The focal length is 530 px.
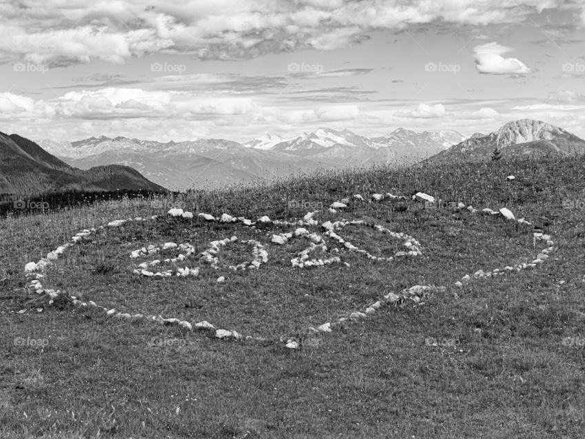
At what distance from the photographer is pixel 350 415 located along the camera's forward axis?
500 inches

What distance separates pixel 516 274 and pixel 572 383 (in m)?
8.92

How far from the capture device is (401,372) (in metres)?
14.8

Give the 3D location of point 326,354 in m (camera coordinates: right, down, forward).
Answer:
(1.03, 4.06, 16.09)

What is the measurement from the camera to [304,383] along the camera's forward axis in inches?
567

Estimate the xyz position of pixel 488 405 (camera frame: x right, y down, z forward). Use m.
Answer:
(4.77, 4.51, 13.00)

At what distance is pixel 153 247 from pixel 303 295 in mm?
9053

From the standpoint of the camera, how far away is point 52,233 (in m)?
29.7

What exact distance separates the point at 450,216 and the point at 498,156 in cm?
1698

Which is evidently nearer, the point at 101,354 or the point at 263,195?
the point at 101,354

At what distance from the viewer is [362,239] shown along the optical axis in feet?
88.7

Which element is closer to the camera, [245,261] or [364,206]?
[245,261]

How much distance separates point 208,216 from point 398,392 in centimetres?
1840

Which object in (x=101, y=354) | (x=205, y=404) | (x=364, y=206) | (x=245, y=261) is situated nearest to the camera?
(x=205, y=404)

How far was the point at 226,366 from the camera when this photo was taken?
50.6 ft

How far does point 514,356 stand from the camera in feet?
50.3

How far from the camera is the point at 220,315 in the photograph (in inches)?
766

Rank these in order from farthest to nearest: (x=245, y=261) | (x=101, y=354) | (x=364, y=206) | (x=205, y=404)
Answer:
(x=364, y=206)
(x=245, y=261)
(x=101, y=354)
(x=205, y=404)

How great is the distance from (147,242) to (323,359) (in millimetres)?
14763

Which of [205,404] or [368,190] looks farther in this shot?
[368,190]

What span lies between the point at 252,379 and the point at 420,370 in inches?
184

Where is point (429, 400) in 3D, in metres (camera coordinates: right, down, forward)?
(3.41, 4.50, 13.31)

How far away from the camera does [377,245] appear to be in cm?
2646
